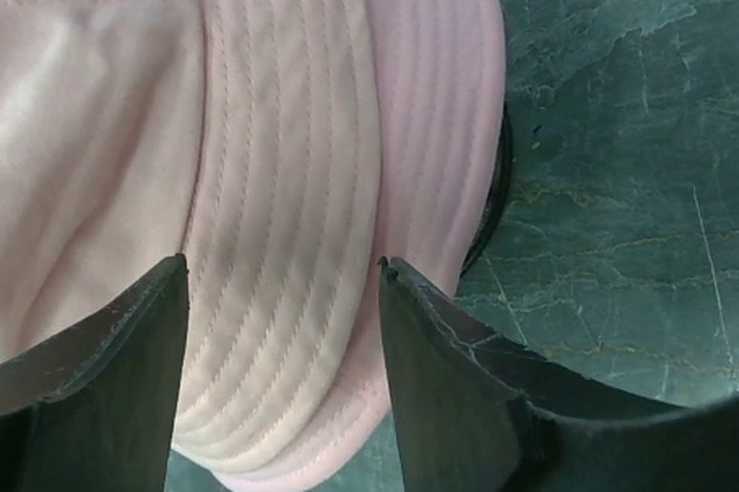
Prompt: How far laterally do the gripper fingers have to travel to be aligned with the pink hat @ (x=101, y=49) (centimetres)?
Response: 4.2 cm to the left

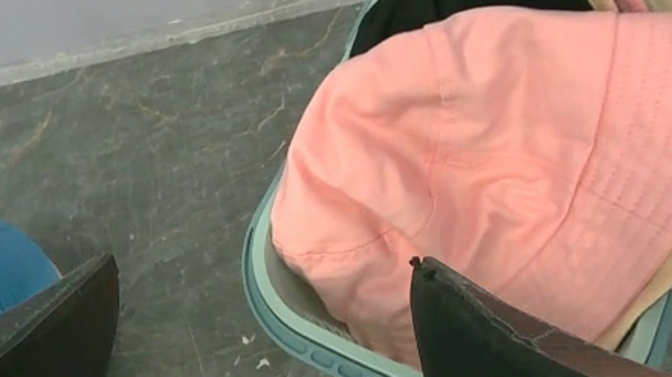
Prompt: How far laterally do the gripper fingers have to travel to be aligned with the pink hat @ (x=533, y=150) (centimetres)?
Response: 13.1 cm to the right

